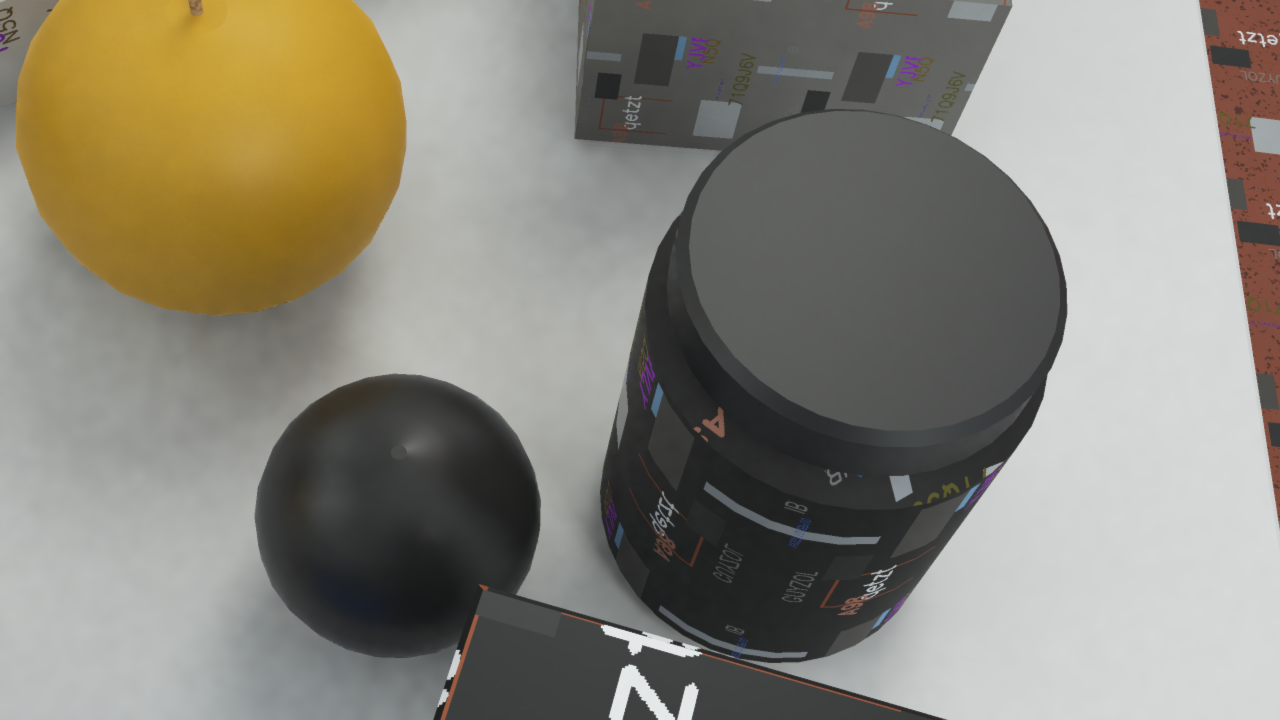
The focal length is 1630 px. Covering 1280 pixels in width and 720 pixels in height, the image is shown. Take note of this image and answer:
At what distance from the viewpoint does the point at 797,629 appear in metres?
0.33

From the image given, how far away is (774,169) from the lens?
285mm

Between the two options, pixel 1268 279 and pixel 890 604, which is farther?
pixel 1268 279

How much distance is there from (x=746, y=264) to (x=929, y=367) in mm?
35

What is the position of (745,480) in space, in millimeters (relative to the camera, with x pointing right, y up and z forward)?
(18, -21, 280)

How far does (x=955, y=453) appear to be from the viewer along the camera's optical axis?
0.891 feet

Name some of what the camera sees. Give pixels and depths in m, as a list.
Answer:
- jar [825,379]: 0.266 m

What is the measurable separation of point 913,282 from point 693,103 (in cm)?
13.8

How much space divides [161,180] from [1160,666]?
0.24 meters

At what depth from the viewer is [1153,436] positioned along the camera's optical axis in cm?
39.3

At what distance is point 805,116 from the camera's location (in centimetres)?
29.2

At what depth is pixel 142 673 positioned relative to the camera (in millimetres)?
335

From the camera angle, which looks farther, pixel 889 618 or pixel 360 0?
pixel 360 0

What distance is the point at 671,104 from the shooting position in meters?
0.40

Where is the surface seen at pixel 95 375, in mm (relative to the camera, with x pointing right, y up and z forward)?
(-122, -3, 366)

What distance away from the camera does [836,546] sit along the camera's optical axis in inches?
11.46

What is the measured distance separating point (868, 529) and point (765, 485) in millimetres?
21

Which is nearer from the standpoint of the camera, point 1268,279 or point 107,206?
point 107,206
